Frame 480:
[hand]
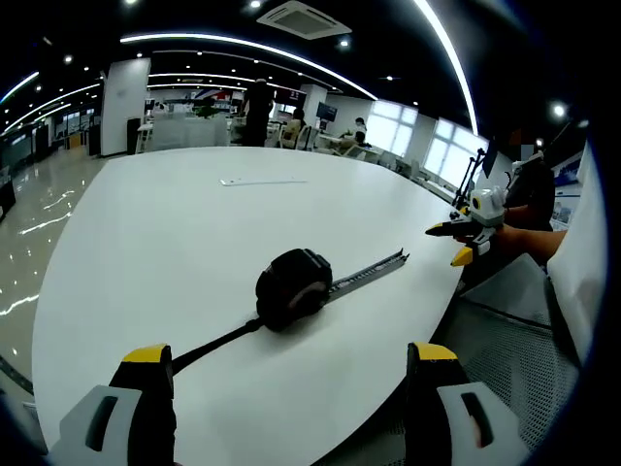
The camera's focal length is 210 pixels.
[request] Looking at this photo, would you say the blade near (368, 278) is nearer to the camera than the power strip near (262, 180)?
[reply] Yes
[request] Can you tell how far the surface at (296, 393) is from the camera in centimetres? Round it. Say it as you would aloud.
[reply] Sixteen centimetres
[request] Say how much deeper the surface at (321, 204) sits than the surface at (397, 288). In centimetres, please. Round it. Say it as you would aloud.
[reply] Twenty-one centimetres
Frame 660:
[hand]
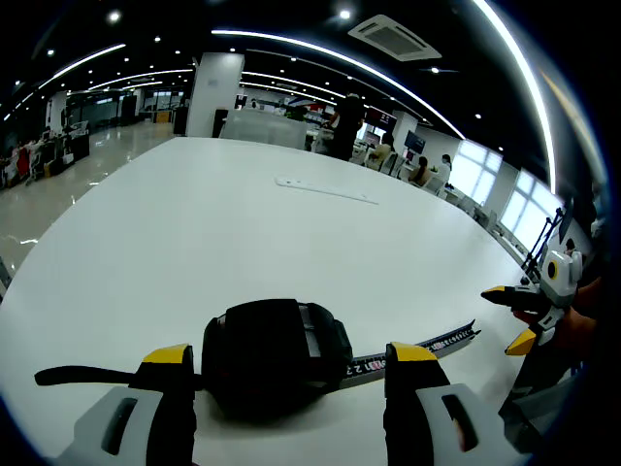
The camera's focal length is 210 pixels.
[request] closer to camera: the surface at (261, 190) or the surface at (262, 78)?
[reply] The surface at (261, 190)
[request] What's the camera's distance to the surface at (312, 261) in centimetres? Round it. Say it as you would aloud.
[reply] Twenty-six centimetres
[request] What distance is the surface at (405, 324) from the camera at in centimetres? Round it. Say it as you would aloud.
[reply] Twenty-one centimetres
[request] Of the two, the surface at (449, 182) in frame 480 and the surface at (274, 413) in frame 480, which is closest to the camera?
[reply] The surface at (274, 413) in frame 480
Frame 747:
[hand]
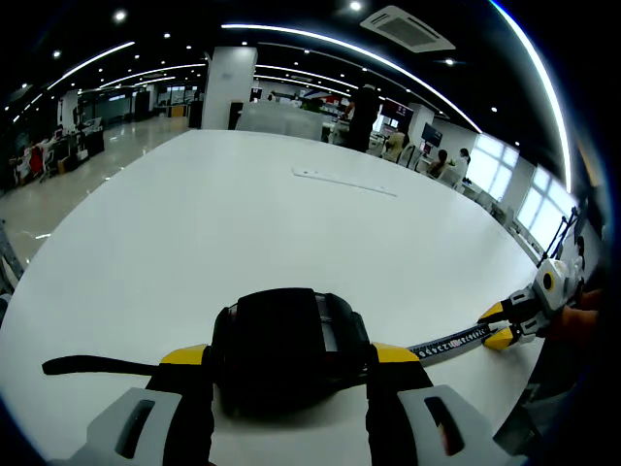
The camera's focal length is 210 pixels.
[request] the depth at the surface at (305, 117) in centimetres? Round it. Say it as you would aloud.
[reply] Ninety-nine centimetres
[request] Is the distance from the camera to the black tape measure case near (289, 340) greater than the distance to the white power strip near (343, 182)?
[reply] No
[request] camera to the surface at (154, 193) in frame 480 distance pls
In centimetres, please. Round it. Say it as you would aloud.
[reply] Forty-one centimetres
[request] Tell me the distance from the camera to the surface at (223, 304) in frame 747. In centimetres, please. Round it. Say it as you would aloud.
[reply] Seventeen centimetres
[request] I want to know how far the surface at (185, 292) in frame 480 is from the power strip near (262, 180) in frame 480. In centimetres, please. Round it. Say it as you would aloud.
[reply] Forty-five centimetres
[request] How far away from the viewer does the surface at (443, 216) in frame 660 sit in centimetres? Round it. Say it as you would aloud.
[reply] Sixty-nine centimetres
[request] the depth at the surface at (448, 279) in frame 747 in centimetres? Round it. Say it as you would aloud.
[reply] Twenty-six centimetres
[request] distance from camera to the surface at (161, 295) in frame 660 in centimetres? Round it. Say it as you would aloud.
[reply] Sixteen centimetres
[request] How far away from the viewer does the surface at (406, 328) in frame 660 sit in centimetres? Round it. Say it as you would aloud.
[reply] Twenty centimetres
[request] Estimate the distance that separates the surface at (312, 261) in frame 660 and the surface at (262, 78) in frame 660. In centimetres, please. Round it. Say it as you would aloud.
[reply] Six hundred seventy-six centimetres
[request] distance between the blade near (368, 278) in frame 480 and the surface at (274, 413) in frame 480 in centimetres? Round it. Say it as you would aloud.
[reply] Twenty-four centimetres
